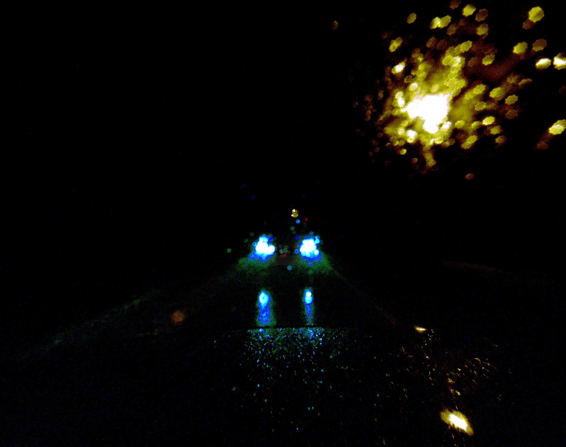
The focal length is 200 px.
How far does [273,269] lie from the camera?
5.97m

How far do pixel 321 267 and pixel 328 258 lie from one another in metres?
2.27

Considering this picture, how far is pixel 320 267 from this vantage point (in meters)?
7.58

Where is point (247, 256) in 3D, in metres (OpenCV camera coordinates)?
(-1.97, 1.65, 10.71)

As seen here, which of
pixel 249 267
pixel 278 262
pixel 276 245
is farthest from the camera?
pixel 249 267

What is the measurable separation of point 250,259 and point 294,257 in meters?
3.98

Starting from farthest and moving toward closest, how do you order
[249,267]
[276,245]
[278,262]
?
[249,267]
[276,245]
[278,262]

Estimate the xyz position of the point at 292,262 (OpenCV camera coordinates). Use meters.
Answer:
(0.26, 1.09, 5.94)

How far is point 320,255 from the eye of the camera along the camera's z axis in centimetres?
1088

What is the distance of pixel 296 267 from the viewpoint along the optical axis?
19.9ft

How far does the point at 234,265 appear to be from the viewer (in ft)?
27.6

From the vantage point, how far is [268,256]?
605 cm

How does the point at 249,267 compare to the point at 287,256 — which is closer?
the point at 287,256

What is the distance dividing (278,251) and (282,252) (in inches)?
5.1

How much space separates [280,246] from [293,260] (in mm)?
641

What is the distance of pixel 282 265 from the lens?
19.7 ft

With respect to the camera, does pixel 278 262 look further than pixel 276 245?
No

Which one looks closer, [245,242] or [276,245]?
[276,245]

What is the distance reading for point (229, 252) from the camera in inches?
473

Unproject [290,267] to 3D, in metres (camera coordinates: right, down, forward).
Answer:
(0.18, 1.30, 6.14)

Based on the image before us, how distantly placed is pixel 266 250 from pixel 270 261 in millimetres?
389

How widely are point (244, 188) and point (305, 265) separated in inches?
1497

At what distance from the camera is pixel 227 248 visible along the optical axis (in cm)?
1357
